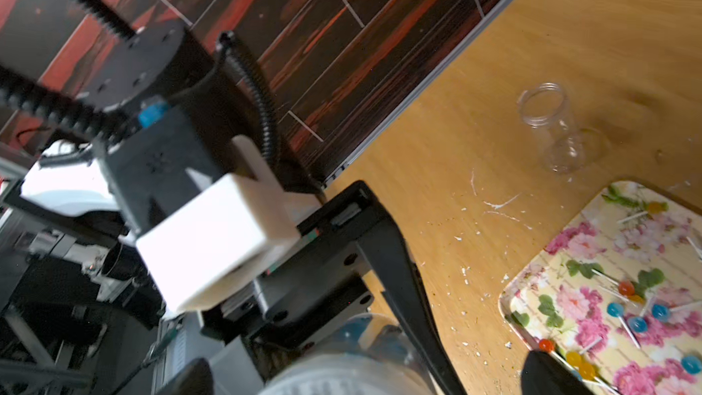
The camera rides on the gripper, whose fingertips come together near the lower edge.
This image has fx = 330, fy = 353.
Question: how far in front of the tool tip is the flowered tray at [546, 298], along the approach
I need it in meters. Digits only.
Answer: 0.236

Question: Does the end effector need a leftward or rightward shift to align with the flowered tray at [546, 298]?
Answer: right

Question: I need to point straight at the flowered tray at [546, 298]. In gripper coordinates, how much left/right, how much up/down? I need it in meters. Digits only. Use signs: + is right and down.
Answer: (0.216, 0.204)

